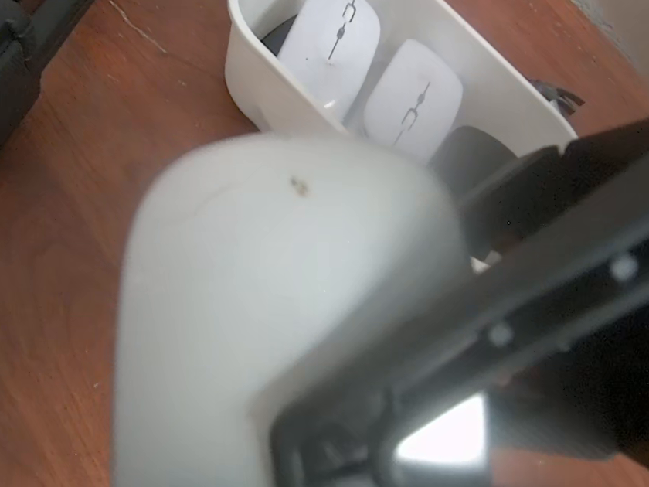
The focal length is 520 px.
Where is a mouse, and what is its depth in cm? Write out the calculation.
Location: (330, 45)
Edges: (292, 25), (369, 67)
Span in the image = sqrt((369 - 292)^2 + (67 - 25)^2) = 88 px
Physical span: about 5.6 cm
Depth = focal length * physical span / span in the image = 520 * 5.6 / 88 = 33.1 cm
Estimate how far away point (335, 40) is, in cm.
33.3
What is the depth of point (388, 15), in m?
0.39
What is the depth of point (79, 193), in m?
0.29
